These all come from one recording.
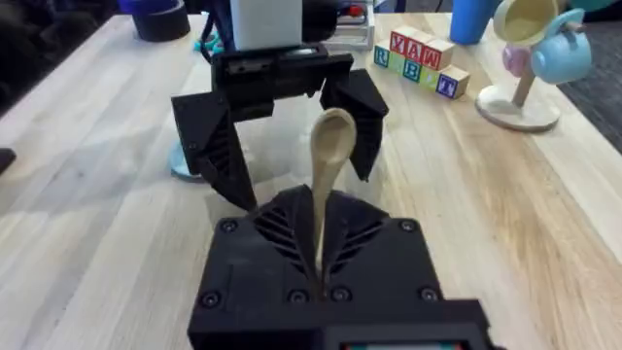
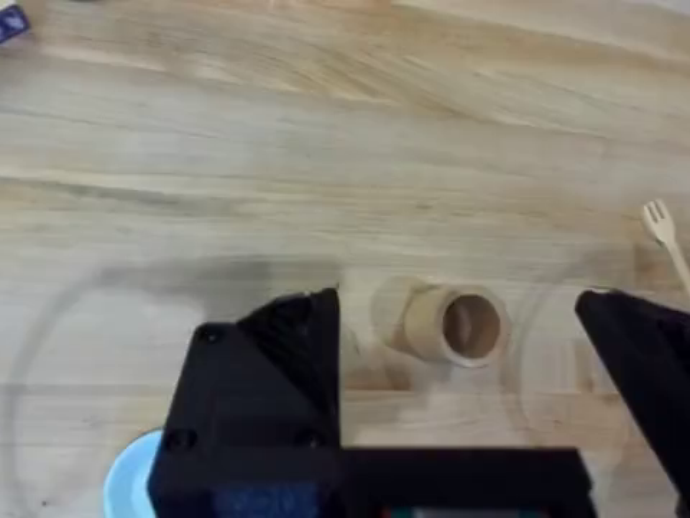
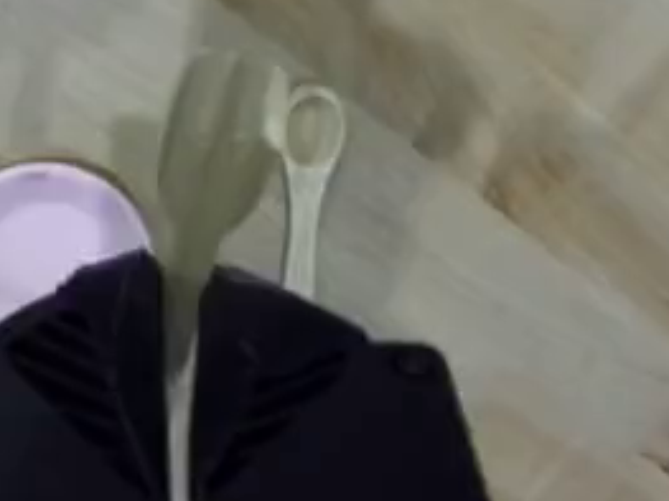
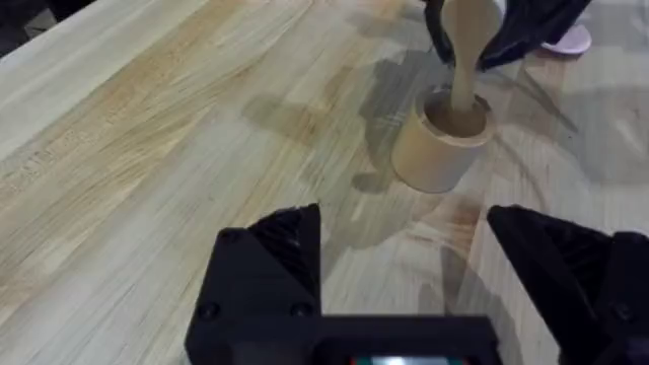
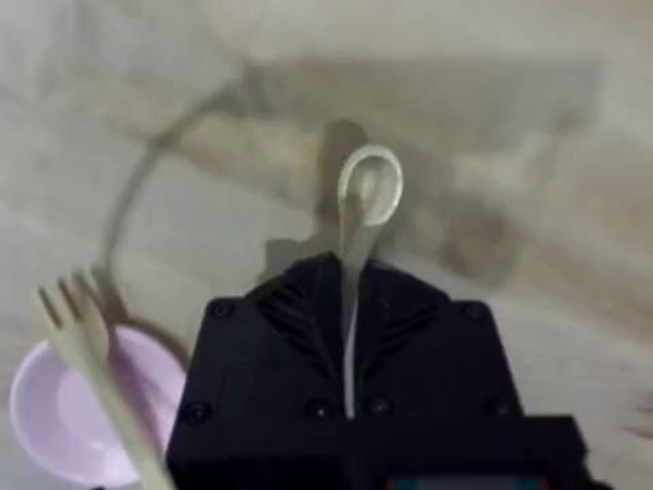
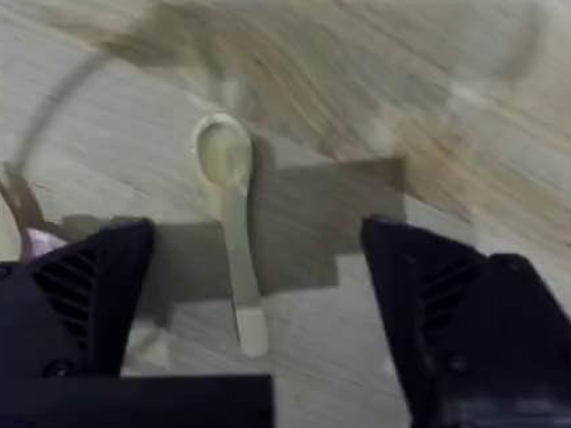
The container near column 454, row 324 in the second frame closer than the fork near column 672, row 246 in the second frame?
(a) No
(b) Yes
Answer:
b
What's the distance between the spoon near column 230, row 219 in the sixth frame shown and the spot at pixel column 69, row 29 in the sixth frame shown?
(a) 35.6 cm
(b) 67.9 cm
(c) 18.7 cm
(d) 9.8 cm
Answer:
d
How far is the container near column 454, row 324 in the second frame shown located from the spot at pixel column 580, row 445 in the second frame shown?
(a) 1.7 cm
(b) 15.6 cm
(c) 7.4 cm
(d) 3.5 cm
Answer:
b
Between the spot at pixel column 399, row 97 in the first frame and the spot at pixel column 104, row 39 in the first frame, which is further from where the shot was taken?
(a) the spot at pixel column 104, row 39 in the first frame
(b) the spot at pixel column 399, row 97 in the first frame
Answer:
a
